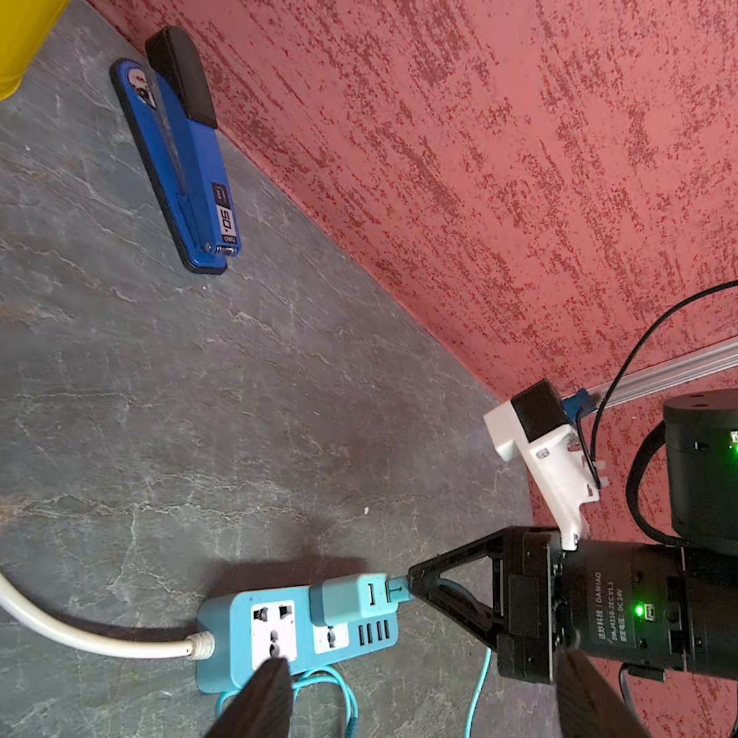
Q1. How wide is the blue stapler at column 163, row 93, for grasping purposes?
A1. ~5.6 centimeters.

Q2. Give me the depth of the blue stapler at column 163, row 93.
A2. ~33.0 centimeters.

